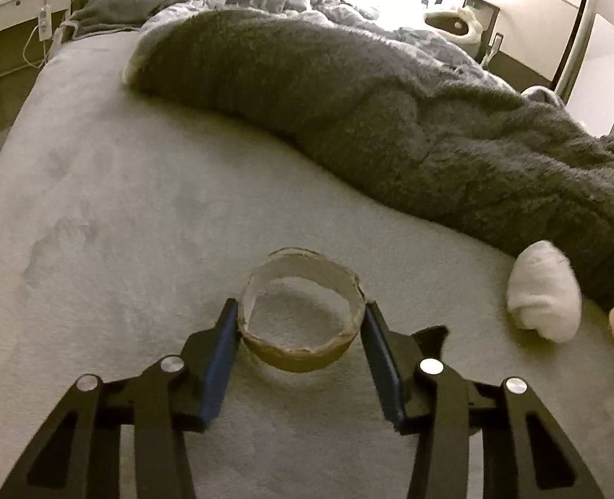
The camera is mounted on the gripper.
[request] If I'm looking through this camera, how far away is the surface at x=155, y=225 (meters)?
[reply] Approximately 0.152m.
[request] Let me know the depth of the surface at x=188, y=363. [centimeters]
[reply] Approximately 8.0cm.
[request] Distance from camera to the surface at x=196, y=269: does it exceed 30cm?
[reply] No.
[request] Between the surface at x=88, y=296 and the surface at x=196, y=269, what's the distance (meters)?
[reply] Approximately 0.057m.
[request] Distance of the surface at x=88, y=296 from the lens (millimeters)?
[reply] Approximately 115mm.
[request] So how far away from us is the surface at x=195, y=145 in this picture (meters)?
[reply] Approximately 0.208m.
